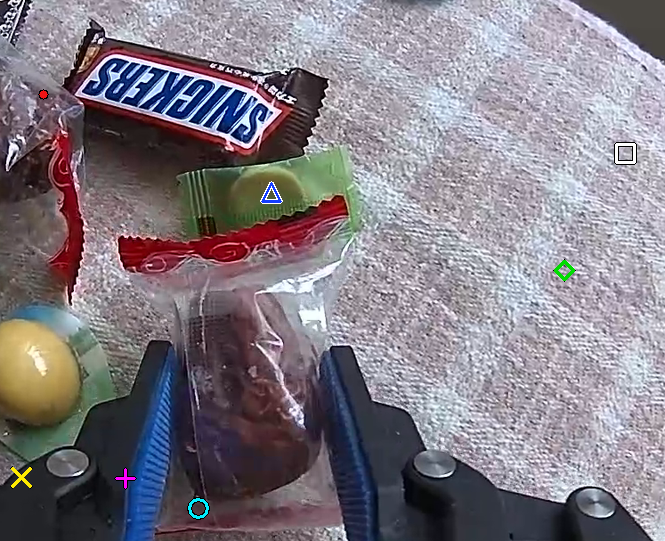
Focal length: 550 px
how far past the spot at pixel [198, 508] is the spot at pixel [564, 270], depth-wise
~4.6 centimetres
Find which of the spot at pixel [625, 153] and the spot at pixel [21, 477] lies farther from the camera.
The spot at pixel [625, 153]
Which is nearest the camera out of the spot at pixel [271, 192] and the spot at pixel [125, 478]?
The spot at pixel [125, 478]
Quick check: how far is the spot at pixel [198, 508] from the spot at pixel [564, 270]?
~12.0 centimetres
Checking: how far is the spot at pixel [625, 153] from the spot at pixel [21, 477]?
~19.1 centimetres
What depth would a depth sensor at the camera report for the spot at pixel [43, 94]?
~11.9 centimetres
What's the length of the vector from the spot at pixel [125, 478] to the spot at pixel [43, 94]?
~9.7 centimetres
